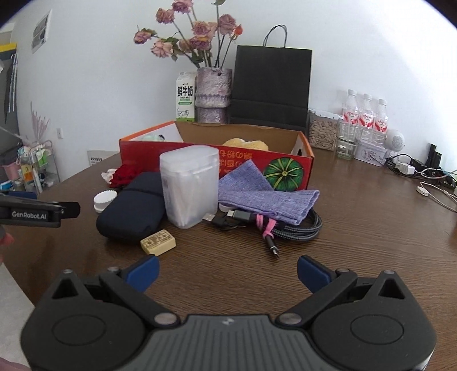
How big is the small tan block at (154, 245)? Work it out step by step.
Real span ≈ 3.4 cm
Opposite edges: (143, 251), (173, 236)
Span in the image = √((173 - 143)² + (251 - 236)²) = 34 px
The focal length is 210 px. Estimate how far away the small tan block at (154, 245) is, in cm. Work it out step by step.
Distance = focal length · real span / span in the image = 210 · 3.4 / 34 = 21.0 cm
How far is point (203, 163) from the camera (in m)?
0.22
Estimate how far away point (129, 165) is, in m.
0.33
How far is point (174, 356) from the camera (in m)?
0.04
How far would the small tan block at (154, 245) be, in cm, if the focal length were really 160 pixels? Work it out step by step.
Distance = focal length · real span / span in the image = 160 · 3.4 / 34 = 16.0 cm
